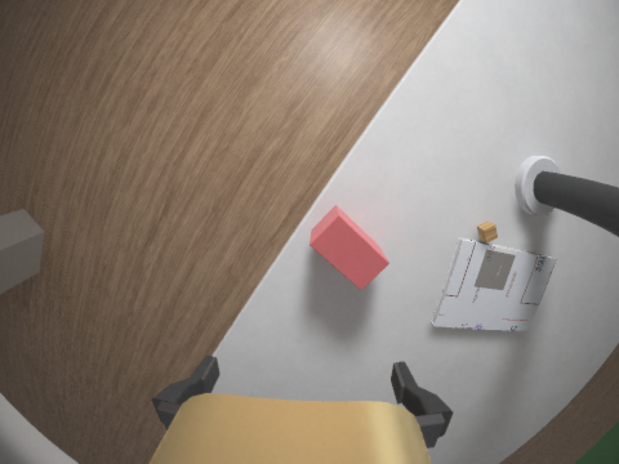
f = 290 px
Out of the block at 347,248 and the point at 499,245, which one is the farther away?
The point at 499,245
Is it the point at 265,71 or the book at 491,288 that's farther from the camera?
The point at 265,71
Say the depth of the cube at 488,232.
34.5 cm
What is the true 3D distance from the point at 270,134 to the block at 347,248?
80.8 cm
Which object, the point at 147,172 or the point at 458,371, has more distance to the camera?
The point at 147,172
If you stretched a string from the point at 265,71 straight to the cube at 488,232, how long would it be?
93.1 cm
